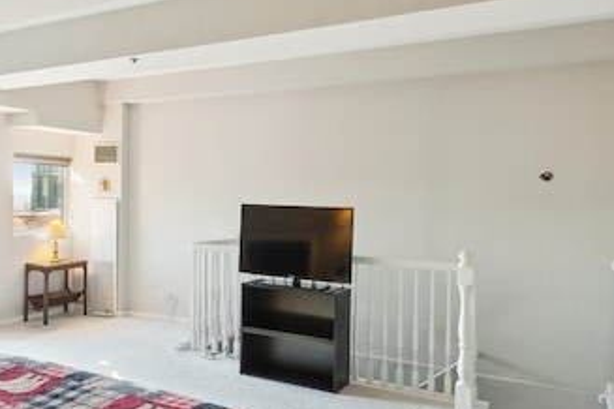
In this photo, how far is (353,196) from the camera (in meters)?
5.74

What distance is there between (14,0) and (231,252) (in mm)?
3057

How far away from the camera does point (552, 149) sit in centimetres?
511

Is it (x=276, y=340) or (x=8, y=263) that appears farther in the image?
(x=8, y=263)

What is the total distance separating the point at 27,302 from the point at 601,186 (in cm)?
582

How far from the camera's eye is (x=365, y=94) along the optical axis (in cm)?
571

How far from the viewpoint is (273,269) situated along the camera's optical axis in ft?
16.0

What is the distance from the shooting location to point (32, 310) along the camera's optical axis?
6239 mm

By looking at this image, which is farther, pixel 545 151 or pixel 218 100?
pixel 218 100

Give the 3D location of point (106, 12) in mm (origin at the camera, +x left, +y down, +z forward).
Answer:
(1510, -1436, 4093)

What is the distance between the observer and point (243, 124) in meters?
6.24

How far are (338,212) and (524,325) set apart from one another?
75.7 inches

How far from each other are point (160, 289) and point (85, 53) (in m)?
3.31

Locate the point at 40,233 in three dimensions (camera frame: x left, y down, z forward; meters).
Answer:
(3.25, 0.35, 6.48)

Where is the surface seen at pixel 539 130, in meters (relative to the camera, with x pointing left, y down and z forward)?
(-1.92, -0.62, 5.16)

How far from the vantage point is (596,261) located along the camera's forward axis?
498 cm

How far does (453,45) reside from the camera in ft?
16.8

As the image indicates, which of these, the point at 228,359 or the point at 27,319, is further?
the point at 27,319

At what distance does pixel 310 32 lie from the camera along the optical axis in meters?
3.55

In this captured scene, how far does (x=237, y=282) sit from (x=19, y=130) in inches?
123

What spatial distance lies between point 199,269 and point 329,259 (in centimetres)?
145
